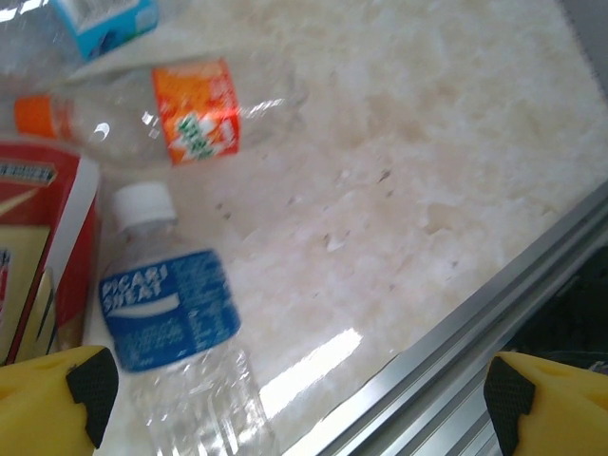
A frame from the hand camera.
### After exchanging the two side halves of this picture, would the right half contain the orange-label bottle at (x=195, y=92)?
Yes

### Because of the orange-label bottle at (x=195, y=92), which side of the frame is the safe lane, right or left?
Right

